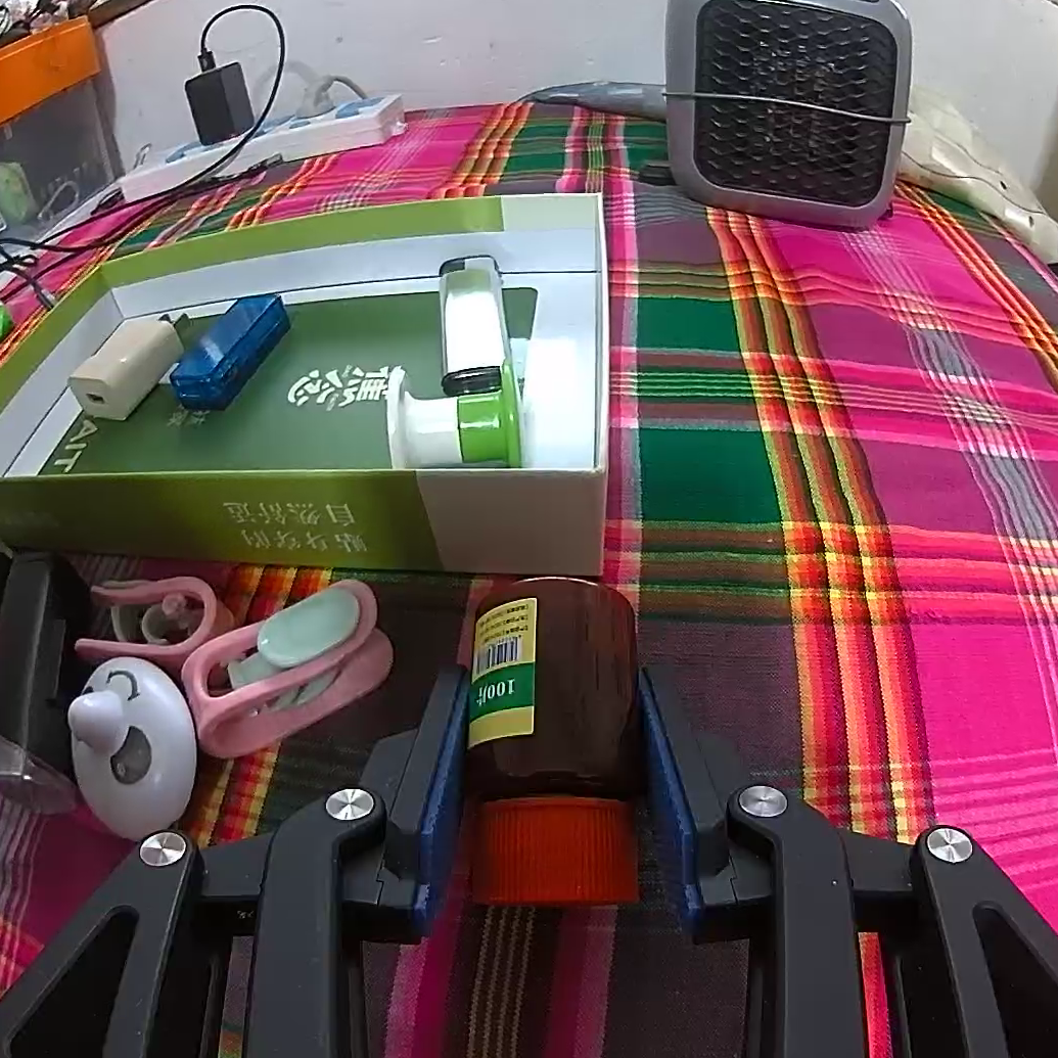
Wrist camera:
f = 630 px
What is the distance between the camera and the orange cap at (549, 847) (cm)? Roughly 8.9 cm.
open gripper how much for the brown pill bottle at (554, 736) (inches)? Roughly 1.1 in.
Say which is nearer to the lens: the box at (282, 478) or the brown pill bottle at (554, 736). The brown pill bottle.
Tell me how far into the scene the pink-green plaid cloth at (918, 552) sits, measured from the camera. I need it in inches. Roughly 5.8 in.
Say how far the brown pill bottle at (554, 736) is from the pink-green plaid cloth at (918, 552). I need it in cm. Roughly 11.4 cm.
